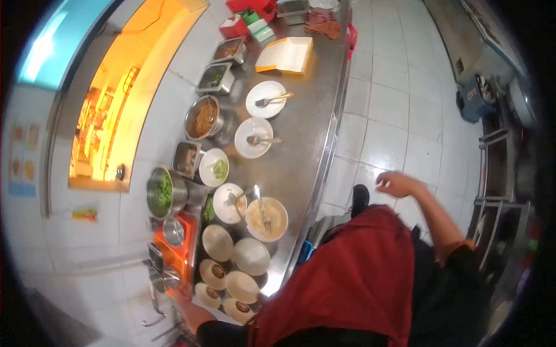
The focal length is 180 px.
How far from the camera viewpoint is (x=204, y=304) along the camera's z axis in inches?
26.17

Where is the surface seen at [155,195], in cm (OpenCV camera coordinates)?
(-51.8, 9.1, 65.0)

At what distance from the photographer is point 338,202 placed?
1347 millimetres

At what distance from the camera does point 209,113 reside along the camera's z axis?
29.54 inches

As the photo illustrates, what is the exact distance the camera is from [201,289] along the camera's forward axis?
2.282 feet

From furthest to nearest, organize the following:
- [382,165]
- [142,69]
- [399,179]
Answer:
[382,165] > [142,69] > [399,179]

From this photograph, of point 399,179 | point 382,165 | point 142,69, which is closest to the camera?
point 399,179

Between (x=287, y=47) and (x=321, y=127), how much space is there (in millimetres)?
436

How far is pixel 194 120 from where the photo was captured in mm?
781

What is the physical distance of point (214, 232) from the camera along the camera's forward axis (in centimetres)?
68.7

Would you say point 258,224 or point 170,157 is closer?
point 258,224

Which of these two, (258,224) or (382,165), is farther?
(382,165)

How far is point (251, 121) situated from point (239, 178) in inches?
9.40

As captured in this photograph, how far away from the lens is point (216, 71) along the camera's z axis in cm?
76.2

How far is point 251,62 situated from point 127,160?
29.64 inches

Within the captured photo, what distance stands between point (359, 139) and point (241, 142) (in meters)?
1.053

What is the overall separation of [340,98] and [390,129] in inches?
29.94

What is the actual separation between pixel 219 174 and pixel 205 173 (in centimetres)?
6.7

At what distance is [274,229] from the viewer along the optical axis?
63.7cm

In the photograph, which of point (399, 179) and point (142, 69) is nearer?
point (399, 179)

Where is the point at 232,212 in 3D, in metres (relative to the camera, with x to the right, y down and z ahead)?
(-0.166, 0.152, 0.685)

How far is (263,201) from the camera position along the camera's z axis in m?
0.653

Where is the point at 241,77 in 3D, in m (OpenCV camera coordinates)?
(-0.163, -0.489, 0.792)
